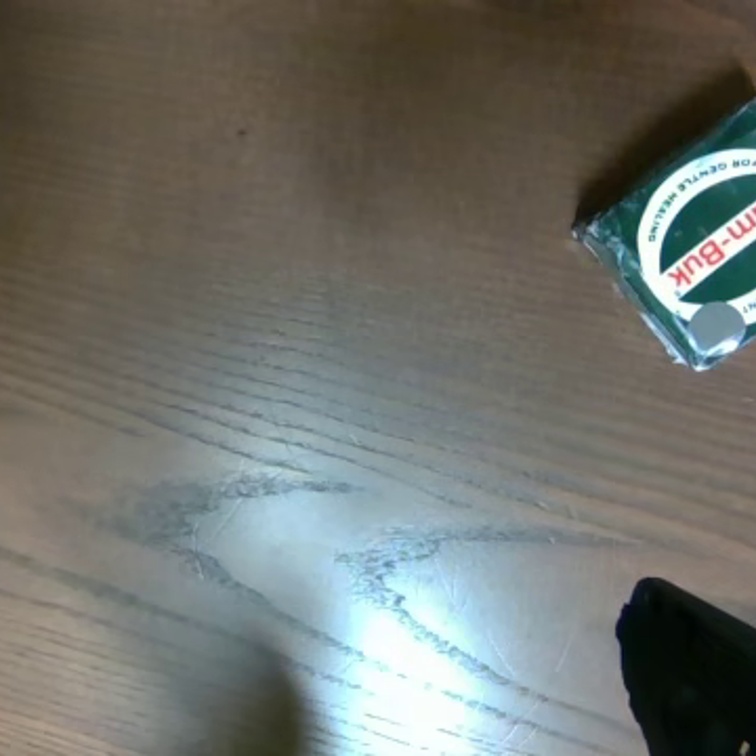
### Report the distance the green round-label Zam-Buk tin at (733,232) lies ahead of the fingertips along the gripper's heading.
0.143 m along the approach axis.

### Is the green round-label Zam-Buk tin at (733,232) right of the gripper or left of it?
Right, I think.

